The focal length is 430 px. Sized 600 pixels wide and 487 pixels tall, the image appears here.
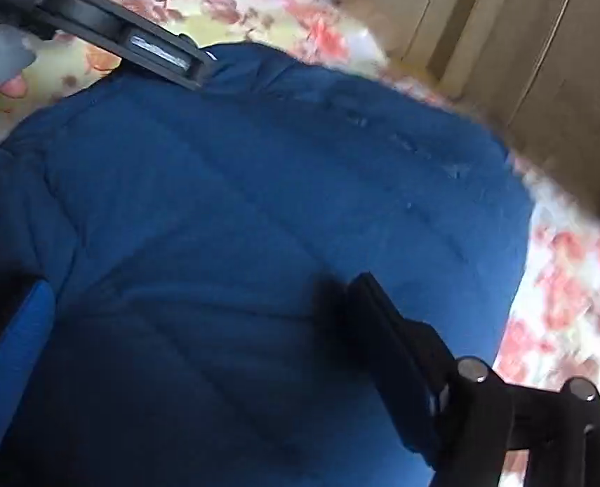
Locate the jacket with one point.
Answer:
[271, 201]

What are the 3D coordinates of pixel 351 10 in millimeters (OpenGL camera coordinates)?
(160, 596, -1025)

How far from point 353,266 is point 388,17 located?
1196 mm

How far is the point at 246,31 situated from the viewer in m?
0.460

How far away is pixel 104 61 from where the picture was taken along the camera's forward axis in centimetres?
31.8

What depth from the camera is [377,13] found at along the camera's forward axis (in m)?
1.092

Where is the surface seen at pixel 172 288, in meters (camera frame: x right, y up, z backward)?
(-0.035, -0.013, -0.117)

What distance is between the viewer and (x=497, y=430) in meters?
0.070

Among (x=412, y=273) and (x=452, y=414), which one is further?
(x=412, y=273)

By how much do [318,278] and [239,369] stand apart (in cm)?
3.9

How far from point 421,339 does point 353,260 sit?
47 mm

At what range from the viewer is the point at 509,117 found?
1077 millimetres

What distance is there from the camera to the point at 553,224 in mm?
440

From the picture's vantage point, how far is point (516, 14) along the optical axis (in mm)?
950

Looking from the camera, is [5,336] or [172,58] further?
[172,58]

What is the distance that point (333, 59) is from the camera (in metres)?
0.544

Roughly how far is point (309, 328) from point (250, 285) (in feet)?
0.069

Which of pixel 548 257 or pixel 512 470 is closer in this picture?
pixel 512 470
